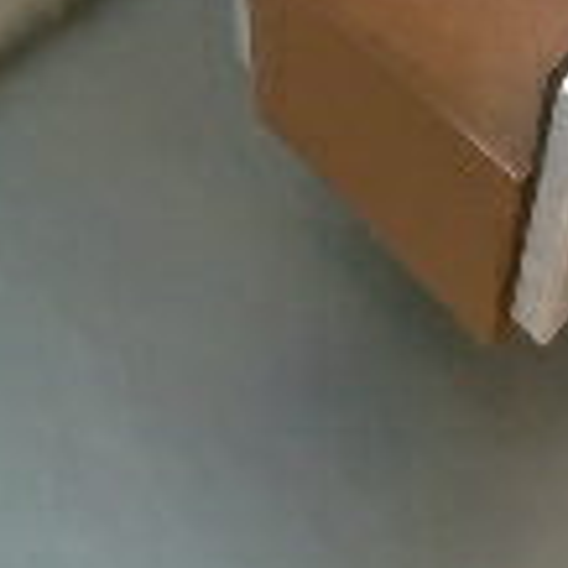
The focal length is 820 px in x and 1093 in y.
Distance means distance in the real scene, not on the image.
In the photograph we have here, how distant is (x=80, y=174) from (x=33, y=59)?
0.041 m

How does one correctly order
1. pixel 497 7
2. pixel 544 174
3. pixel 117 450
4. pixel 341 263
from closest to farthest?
pixel 544 174 < pixel 497 7 < pixel 117 450 < pixel 341 263

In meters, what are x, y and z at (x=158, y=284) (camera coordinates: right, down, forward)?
(-0.029, 0.000, 0.197)

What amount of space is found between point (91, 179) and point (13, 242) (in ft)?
0.075

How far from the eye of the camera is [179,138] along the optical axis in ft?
0.727

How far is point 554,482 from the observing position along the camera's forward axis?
0.164m

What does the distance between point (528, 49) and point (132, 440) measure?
0.329 feet

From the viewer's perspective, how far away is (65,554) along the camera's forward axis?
16.5 centimetres

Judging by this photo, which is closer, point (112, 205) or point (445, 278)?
point (445, 278)

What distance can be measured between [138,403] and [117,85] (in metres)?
0.082

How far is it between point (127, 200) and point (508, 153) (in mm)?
115

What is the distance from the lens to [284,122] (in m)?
0.165

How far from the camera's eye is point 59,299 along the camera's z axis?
7.74 inches

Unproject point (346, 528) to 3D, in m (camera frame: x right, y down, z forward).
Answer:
(0.013, 0.037, 0.163)

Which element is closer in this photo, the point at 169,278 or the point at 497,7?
the point at 497,7

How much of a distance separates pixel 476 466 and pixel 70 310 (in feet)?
0.318

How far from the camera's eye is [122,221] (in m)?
0.208

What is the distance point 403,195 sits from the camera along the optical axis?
0.468 feet

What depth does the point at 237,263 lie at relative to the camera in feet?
0.652

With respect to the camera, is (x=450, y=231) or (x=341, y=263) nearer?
(x=450, y=231)

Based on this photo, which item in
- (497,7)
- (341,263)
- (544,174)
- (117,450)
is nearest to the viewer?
(544,174)

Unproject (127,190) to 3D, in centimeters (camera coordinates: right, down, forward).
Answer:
(-3.9, -1.8, 21.3)

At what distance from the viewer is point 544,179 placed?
119 mm
